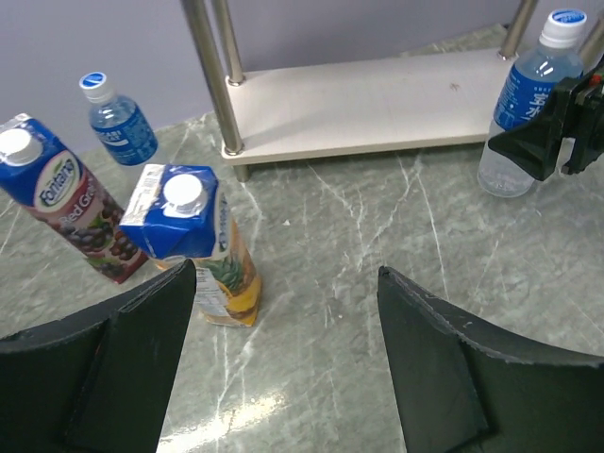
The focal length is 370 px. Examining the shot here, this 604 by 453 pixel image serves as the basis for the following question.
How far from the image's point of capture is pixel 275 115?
576mm

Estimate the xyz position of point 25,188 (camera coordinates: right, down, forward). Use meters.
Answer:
(-0.257, -0.038, 0.340)

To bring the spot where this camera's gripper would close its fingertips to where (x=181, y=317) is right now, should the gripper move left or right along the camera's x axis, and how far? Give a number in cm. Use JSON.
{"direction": "left", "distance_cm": 3.7}

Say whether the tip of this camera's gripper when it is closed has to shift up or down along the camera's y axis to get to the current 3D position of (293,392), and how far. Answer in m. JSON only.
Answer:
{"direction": "down", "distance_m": 0.170}

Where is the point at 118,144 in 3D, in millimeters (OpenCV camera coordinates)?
(-229, -106, 461)

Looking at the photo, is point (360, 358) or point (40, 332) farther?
point (360, 358)

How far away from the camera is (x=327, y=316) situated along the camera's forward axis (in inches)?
18.41

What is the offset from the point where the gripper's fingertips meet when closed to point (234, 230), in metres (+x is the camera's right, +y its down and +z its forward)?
(-0.057, -0.016, 0.200)

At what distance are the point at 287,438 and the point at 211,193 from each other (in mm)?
281

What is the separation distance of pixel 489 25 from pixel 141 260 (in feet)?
2.733

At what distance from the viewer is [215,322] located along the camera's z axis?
18.04 inches

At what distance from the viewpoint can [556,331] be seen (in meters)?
0.441

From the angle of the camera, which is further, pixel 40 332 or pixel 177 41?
pixel 177 41

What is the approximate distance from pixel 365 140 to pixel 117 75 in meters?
0.403

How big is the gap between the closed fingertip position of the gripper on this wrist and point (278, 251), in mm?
373

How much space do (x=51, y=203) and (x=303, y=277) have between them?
0.300m

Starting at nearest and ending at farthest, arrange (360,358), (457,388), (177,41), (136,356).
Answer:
(457,388) → (136,356) → (360,358) → (177,41)

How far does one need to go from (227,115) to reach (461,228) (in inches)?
14.14

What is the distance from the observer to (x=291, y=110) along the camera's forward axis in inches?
22.79

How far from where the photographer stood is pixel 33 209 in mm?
362

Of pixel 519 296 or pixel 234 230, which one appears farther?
pixel 519 296

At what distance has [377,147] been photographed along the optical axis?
0.538 m

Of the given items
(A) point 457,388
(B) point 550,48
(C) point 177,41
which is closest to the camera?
(A) point 457,388

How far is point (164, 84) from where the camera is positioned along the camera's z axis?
0.618m

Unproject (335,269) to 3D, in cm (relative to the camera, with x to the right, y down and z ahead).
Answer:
(4.7, 5.5, 50.2)

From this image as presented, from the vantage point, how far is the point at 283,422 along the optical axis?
40.8cm

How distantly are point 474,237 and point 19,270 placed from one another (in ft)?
2.144
